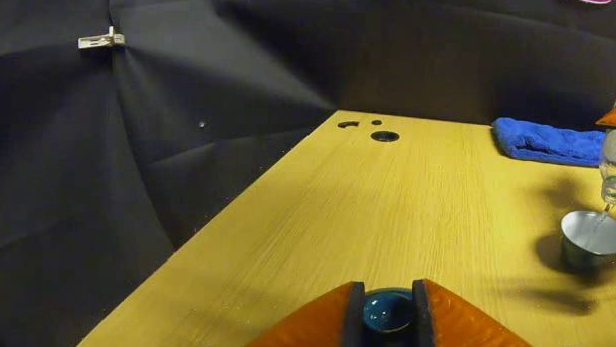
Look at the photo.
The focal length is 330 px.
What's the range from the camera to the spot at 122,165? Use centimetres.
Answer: 60.1
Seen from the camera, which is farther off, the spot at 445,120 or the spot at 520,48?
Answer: spot at 445,120
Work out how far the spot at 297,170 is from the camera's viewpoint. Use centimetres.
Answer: 50.4
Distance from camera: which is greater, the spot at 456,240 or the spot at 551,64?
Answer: spot at 551,64
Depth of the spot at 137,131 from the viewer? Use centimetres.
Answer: 61.8
